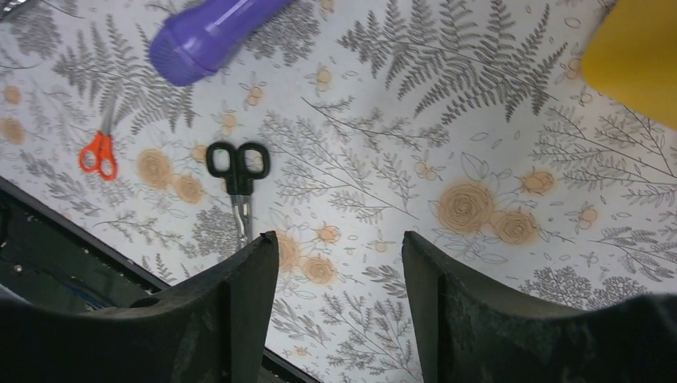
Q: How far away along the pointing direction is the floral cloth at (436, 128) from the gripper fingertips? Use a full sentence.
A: Measured along the approach axis, the fingertips are short of the floral cloth by 128 millimetres.
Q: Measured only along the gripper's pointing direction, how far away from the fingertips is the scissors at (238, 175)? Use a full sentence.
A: The approach depth from the fingertips to the scissors at (238, 175) is about 131 millimetres.
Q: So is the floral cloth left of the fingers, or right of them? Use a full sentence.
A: Compared with the jaws, the floral cloth is off to the right.
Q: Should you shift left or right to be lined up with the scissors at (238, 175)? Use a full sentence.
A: For alignment with the scissors at (238, 175), the direction of travel is left.
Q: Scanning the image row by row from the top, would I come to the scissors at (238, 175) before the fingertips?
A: Yes.
